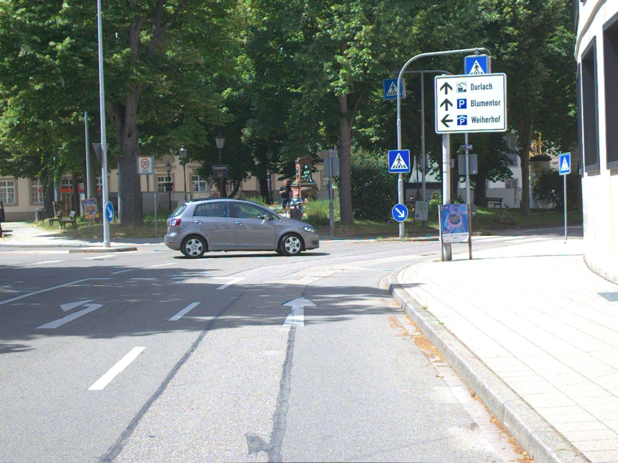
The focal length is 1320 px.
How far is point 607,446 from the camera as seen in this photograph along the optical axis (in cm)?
715

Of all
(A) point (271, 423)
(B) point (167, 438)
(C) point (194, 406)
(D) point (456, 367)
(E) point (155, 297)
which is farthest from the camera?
(E) point (155, 297)

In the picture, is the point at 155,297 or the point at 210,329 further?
the point at 155,297

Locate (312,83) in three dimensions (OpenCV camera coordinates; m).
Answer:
(0.15, -5.98, 53.58)

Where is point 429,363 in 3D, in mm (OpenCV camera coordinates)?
(1083, 1178, 11907)

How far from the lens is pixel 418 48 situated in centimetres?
4859

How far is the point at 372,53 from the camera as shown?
49182 mm

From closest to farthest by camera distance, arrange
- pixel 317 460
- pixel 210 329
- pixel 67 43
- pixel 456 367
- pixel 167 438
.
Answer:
1. pixel 317 460
2. pixel 167 438
3. pixel 456 367
4. pixel 210 329
5. pixel 67 43

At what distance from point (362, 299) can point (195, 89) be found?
3396cm

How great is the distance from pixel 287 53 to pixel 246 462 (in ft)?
158

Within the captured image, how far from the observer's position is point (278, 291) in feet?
71.3

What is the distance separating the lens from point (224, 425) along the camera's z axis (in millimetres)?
8755

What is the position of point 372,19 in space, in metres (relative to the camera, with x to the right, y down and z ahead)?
(2.34, -7.78, 48.79)

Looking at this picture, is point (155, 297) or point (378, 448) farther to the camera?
point (155, 297)

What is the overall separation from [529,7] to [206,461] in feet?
179

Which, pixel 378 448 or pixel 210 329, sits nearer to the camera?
pixel 378 448

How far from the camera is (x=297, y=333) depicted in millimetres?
14765

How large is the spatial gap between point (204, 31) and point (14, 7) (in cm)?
1074

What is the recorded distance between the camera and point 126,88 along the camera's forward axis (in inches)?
1913

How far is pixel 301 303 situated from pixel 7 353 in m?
6.76

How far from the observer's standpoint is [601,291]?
58.2ft

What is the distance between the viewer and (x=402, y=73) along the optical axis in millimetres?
50591

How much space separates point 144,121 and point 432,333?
121ft
